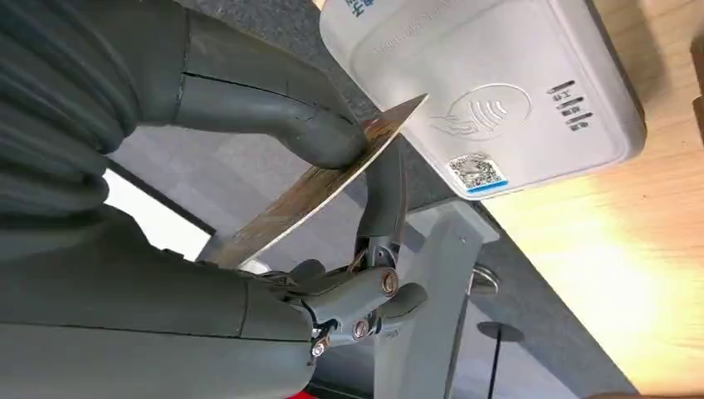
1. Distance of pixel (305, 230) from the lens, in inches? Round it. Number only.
79
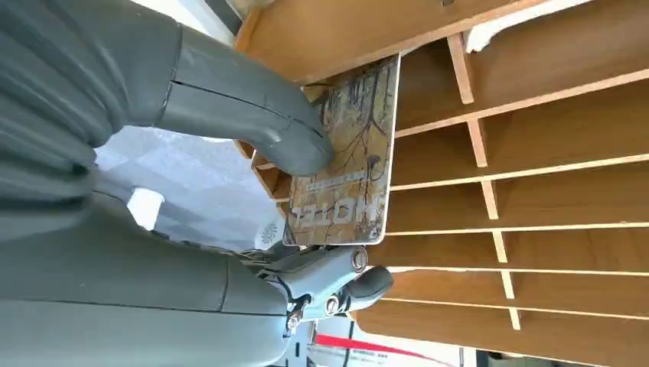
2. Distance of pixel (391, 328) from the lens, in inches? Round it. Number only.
10
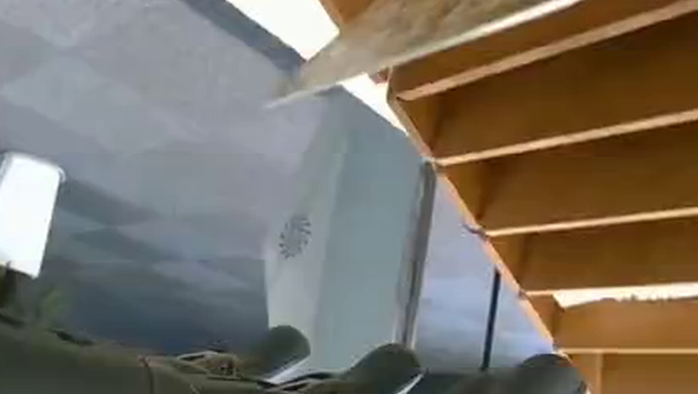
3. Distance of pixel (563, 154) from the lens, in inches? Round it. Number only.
7
